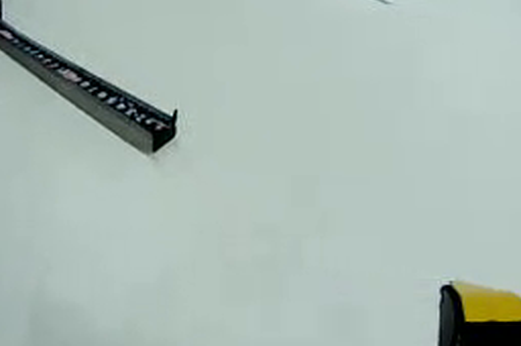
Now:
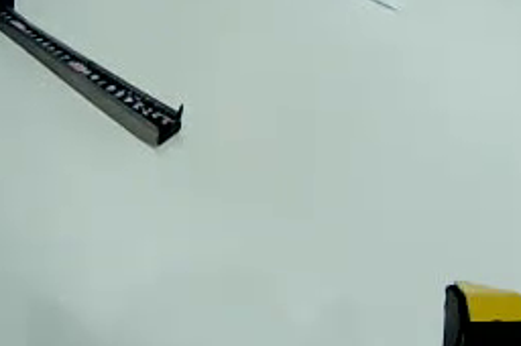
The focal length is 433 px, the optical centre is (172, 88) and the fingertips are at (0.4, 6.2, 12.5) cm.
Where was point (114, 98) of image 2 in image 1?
[106, 105]
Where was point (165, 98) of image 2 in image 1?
[159, 103]
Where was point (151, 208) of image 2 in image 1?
[148, 217]
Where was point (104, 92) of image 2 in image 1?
[96, 99]
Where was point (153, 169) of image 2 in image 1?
[149, 175]
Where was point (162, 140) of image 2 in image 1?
[157, 146]
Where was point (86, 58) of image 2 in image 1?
[76, 65]
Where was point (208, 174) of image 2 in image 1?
[205, 177]
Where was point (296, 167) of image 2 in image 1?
[297, 168]
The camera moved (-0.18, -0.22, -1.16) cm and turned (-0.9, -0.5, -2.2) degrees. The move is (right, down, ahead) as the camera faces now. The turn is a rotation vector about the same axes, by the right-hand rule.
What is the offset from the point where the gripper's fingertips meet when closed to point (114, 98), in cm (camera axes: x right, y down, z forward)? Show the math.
Match in image 1: (106, 105)
Lens distortion: small
With the camera's turn undone = (106, 105) rotated by (0.9, 0.5, 2.2) degrees = (109, 96)
Parallax in x = 109 - 114 = -5 px, too small to triangulate
Depth by eye: about 32.5 cm
Right of the camera = (x - centre x) * depth / focal length = (114 - 172) * 32.5 / 433 = -4.4 cm
Down from the camera = (y - centre y) * depth / focal length = (98 - 88) * 32.5 / 433 = 0.8 cm
From the fingertips = (right, down, depth) - fingertips = (-4.4, 0.8, 32.5) - (0.4, 6.2, 12.5) = (-4.8, -5.4, 20.0) cm
Between the fingers? no
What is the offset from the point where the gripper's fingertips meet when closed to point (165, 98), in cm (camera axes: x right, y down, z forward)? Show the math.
Match in image 1: (159, 103)
Lens distortion: small
With the camera's turn undone = (159, 103) rotated by (0.9, 0.5, 2.2) degrees = (162, 96)
Parallax in x = 162 - 165 = -3 px, too small to triangulate
Depth by eye: about 35.1 cm
Right of the camera = (x - centre x) * depth / focal length = (165 - 172) * 35.1 / 433 = -0.6 cm
Down from the camera = (y - centre y) * depth / focal length = (98 - 88) * 35.1 / 433 = 0.8 cm
From the fingertips = (right, down, depth) - fingertips = (-0.6, 0.8, 35.1) - (0.4, 6.2, 12.5) = (-1.0, -5.4, 22.6) cm
Between the fingers? no
